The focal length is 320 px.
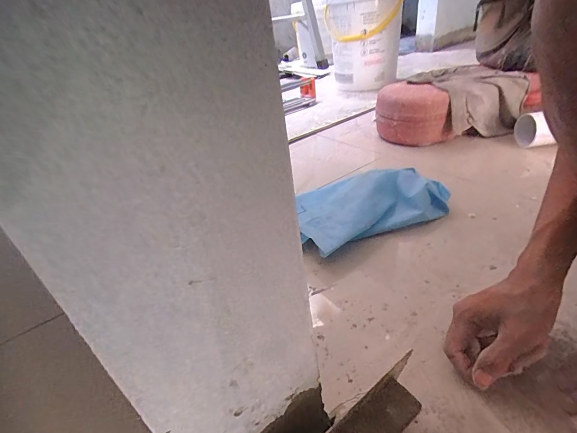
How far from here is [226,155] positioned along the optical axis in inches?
5.61

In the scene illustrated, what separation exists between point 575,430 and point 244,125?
0.387 meters

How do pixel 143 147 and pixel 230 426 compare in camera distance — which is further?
pixel 230 426

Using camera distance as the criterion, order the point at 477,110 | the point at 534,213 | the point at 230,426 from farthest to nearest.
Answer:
the point at 477,110 → the point at 534,213 → the point at 230,426

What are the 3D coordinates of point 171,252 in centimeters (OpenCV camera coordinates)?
(-5.2, 1.6, 14.4)

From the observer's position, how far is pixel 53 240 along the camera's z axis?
0.374 ft

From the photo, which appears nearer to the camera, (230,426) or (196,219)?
(196,219)

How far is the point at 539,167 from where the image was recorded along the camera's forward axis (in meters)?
0.676

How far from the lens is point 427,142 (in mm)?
819

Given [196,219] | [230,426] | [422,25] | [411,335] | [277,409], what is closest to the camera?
[196,219]

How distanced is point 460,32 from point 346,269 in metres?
2.039

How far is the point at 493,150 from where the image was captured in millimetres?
787

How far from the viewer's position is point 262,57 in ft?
0.443

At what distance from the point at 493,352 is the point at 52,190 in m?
0.373

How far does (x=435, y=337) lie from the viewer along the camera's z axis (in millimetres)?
383

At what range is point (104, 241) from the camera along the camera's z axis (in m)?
0.124

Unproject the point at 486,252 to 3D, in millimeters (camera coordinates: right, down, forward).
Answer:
(301, 55, 489)

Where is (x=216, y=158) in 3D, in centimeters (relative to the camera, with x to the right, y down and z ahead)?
(-3.1, -2.5, 14.0)

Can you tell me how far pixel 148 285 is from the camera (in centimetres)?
14.3

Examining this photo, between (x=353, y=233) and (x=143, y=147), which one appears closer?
(x=143, y=147)

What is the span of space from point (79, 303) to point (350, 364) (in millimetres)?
315

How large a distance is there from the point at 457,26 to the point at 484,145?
4.997ft

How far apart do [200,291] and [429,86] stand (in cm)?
85.1
